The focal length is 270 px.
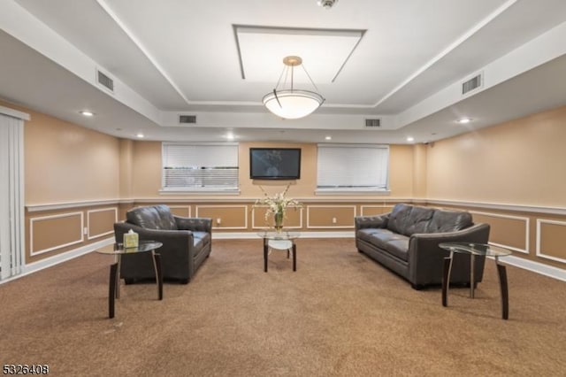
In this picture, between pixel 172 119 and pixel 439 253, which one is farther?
pixel 172 119

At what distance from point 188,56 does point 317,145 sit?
4.13 m

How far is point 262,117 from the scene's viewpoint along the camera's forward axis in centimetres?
497

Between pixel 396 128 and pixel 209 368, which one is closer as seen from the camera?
pixel 209 368

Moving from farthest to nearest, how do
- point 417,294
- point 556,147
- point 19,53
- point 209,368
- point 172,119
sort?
point 172,119
point 556,147
point 417,294
point 19,53
point 209,368

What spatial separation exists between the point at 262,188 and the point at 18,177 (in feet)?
13.8

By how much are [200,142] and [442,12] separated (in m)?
5.31

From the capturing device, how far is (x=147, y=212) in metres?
3.82

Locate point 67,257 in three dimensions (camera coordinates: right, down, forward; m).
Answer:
(-3.57, 1.15, 4.47)

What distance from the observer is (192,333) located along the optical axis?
230 centimetres

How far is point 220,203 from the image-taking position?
21.0 feet

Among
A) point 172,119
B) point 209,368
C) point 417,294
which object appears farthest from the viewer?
point 172,119

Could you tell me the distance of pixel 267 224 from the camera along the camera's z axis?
6.45 meters

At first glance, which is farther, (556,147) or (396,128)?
(396,128)

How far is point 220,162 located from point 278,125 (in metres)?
2.09

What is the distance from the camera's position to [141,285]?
3.37 meters

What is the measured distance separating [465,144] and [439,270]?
3.36m

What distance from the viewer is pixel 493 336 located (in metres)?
2.25

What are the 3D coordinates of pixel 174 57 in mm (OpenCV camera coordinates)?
(-1207, -1463, 3004)

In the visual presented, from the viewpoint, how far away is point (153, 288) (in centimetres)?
328

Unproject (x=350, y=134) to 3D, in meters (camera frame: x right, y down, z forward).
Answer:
(1.41, -1.13, 5.61)

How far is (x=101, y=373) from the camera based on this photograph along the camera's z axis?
5.94 ft

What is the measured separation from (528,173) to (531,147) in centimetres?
41
